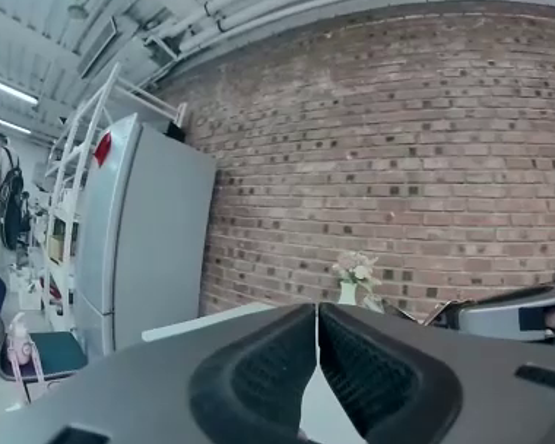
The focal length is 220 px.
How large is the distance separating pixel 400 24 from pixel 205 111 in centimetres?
154.5

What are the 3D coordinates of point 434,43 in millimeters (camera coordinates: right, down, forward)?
(825, -971, 776)

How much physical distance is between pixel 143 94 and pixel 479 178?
85.25 inches

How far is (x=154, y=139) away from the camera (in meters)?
0.974

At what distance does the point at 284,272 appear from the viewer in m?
1.109

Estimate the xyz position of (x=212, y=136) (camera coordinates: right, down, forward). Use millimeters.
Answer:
(-488, -612, 1537)

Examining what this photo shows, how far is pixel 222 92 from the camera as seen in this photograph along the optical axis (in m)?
1.566

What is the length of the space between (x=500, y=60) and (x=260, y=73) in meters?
1.503

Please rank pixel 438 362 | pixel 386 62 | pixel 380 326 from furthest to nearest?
pixel 386 62 > pixel 380 326 > pixel 438 362

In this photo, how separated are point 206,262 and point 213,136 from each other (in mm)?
873

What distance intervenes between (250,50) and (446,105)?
1.530 meters

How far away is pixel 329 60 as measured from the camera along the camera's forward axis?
1108 millimetres

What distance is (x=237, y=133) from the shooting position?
1.400 metres

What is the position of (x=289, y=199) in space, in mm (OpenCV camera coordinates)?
(62, -117, 1134)

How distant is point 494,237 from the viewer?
62.9 cm

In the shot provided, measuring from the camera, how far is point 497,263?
616 millimetres

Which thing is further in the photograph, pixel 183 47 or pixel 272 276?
pixel 183 47

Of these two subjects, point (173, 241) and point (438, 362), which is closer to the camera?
point (438, 362)

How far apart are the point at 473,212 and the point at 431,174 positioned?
0.242 m

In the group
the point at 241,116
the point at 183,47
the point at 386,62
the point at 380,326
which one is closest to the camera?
the point at 380,326

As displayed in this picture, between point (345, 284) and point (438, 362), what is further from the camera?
point (345, 284)

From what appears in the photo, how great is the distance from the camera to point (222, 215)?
137.1 cm

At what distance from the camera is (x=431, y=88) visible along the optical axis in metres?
0.791
